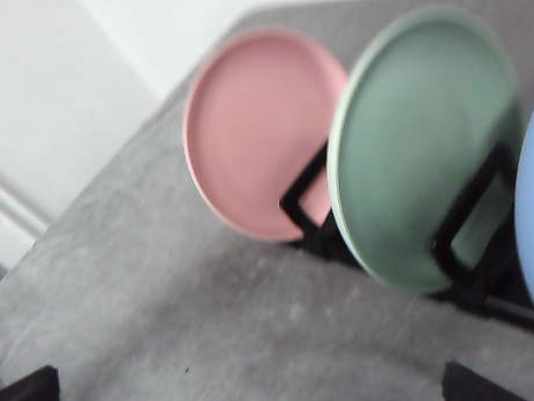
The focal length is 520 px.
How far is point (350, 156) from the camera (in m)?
0.338
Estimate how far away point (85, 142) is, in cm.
160.0
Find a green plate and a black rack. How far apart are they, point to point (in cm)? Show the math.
Green plate: at (429, 102), depth ≈ 38.3 cm
Black rack: at (490, 289), depth ≈ 39.3 cm
Difference across the image ≈ 14.7 cm
Depth difference = 39.3 - 38.3 = 1.0 cm
Distance = √(difference across the image² + depth difference²) = √(14.7² + 1.0²) = 14.7 cm
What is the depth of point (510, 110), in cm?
41.1
